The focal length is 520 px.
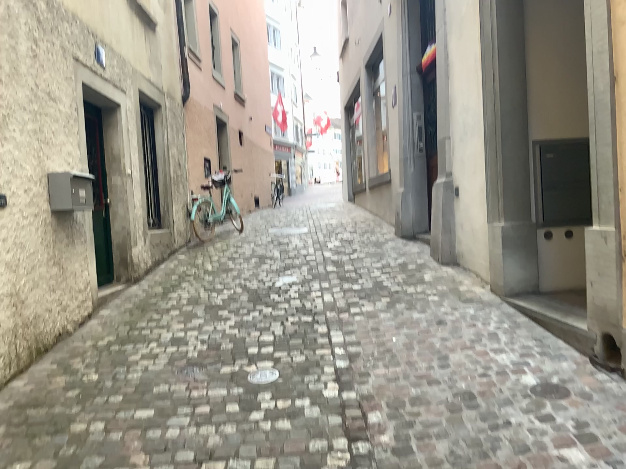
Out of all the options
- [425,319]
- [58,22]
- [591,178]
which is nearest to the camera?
[591,178]

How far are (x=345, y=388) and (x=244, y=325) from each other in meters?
1.37

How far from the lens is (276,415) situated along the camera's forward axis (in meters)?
2.62

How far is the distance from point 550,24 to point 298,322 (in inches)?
122

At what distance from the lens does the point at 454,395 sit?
2.66 metres

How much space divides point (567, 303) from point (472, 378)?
1.40 meters

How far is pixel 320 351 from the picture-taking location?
11.2 ft

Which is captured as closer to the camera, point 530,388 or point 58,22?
point 530,388

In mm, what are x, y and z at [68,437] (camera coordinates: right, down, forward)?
(-1145, 970, 2496)

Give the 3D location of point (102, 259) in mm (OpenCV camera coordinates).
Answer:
(-1876, 222, 4773)

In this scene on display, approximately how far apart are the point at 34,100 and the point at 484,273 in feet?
12.6

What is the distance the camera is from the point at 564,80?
417 cm

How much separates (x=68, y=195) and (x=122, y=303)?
1269 mm

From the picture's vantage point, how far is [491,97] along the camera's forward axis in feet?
13.6

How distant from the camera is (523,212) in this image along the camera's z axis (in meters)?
4.14

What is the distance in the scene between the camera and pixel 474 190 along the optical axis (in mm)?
4750

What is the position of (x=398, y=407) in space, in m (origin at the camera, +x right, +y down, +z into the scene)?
(0.45, 0.86, 2.60)

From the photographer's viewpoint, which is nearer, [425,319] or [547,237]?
[425,319]

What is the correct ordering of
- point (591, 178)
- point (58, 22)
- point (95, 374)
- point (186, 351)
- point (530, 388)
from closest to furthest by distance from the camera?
point (530, 388) < point (591, 178) < point (95, 374) < point (186, 351) < point (58, 22)

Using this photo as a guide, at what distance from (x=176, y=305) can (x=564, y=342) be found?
10.2 ft

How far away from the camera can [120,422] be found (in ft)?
8.56

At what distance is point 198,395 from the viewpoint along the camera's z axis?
2.87 m

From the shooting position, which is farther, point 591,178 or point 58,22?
point 58,22
